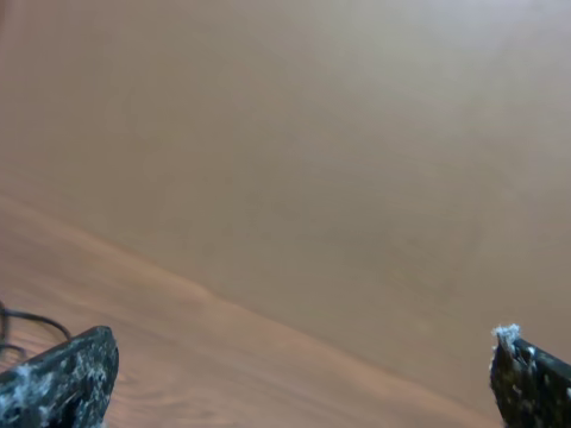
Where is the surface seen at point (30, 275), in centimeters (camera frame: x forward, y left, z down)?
(50.5, 32.1, 7.7)

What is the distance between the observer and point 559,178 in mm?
604

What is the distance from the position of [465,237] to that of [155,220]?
0.516 m

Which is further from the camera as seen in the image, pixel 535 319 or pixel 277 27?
pixel 535 319

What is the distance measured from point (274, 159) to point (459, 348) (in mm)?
471

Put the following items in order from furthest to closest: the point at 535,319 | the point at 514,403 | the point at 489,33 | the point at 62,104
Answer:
the point at 535,319
the point at 62,104
the point at 489,33
the point at 514,403

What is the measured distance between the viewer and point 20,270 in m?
0.505

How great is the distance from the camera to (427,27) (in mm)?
564

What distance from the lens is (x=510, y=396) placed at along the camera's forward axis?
0.085 meters

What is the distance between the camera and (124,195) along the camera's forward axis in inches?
25.02

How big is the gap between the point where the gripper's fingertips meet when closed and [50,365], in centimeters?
5.3

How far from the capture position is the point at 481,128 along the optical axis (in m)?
0.593

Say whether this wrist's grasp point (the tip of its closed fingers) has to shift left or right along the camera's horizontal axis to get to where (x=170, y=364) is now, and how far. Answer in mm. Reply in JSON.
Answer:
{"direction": "left", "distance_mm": 142}

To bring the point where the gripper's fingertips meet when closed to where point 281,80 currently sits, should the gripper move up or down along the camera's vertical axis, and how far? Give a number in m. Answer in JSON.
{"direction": "up", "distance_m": 0.237}

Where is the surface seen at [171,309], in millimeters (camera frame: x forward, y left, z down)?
(574, 165, 140)

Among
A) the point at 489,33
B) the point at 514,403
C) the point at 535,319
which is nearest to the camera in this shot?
the point at 514,403

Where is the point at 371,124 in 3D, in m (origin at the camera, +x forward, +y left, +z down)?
(0.598, -0.135, -0.140)

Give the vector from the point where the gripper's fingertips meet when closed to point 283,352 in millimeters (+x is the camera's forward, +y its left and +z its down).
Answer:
(506, 7, 181)

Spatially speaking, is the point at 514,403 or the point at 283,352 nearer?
the point at 514,403

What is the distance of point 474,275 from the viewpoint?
0.646 meters

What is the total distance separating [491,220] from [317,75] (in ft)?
1.223

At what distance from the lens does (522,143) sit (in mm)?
594

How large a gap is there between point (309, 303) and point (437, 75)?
42.3 cm

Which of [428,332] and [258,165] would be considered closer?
[258,165]

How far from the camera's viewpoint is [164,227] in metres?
0.645

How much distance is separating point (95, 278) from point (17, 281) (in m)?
0.094

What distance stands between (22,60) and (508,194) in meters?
0.784
